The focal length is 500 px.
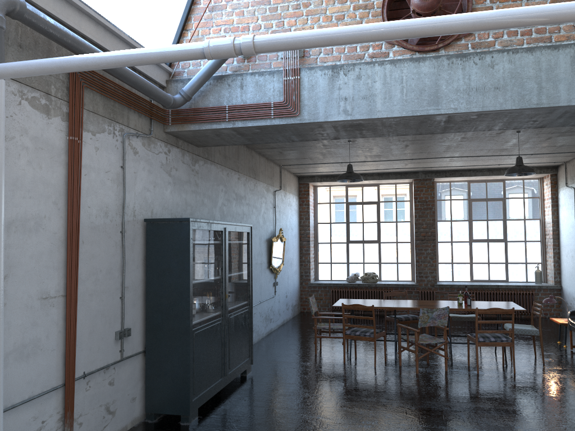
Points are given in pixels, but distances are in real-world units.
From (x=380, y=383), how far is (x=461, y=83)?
416 centimetres

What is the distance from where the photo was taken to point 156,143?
6128 millimetres

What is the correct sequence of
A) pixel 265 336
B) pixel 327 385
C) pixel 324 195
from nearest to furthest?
pixel 327 385
pixel 265 336
pixel 324 195

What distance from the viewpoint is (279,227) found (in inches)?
477

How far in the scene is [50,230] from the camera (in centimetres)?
427

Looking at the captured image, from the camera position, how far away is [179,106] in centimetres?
607

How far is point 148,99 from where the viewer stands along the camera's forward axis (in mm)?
5962

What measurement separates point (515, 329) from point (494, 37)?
4871mm

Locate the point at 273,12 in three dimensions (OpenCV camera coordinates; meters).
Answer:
(-0.18, -2.52, 6.18)

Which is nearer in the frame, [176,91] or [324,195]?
[176,91]

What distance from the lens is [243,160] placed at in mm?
9484

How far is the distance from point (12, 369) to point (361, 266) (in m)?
11.7

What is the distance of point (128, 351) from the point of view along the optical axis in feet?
17.8

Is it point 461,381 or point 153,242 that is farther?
point 461,381

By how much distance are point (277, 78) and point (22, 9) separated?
9.77 feet

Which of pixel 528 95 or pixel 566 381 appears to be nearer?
pixel 528 95

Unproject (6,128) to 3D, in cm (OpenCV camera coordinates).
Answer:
(-215, -66, 381)

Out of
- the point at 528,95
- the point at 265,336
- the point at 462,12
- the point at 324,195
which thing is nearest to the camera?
the point at 528,95

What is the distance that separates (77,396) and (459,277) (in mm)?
11671

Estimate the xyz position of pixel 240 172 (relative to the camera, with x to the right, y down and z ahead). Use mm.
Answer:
(-873, -811, 9276)

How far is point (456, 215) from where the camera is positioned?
46.5ft

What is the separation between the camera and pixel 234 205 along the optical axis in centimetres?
893

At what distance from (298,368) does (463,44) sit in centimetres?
525
